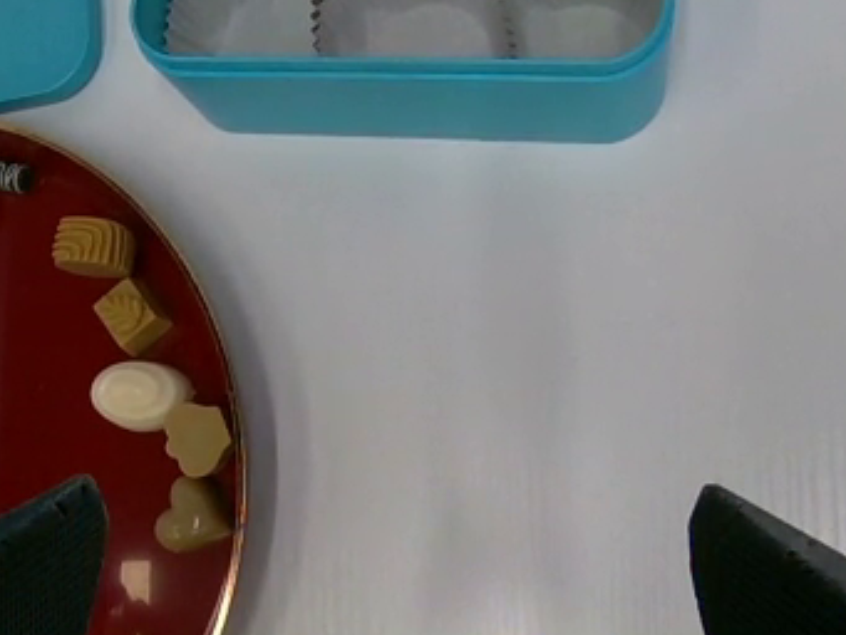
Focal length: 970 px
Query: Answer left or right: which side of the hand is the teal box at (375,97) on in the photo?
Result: left
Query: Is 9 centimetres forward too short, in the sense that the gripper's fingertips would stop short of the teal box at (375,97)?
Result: yes
